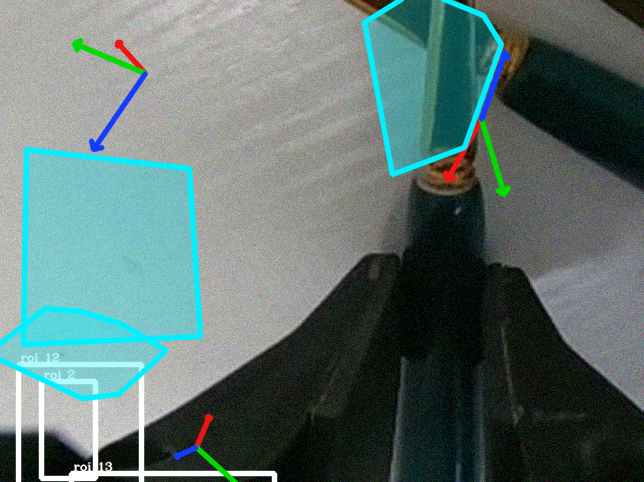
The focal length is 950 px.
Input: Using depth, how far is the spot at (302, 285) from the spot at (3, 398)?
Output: About 6.3 cm
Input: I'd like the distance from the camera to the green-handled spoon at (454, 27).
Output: About 12.2 cm
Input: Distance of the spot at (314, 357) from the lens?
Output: About 10.4 cm
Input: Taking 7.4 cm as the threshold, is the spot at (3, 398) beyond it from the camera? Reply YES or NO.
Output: YES
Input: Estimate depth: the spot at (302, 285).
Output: About 15.9 cm
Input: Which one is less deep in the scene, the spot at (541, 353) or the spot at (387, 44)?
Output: The spot at (541, 353)
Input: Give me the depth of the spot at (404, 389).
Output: About 14.6 cm
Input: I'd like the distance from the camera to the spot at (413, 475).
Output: About 15.0 cm
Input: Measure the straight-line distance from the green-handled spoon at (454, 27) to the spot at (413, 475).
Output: About 7.1 cm
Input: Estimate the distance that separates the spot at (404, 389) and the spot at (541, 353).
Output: About 4.7 cm
